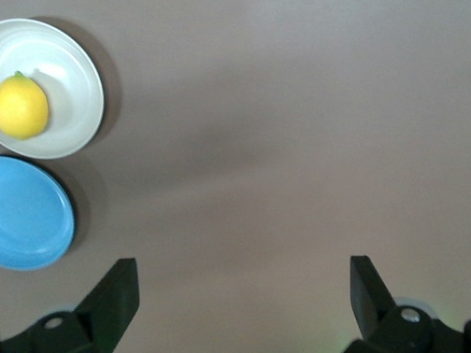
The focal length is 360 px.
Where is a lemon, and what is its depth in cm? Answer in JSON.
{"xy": [19, 107], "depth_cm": 47.1}
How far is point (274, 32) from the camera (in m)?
0.489
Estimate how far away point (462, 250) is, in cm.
57.2
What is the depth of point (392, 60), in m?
0.493
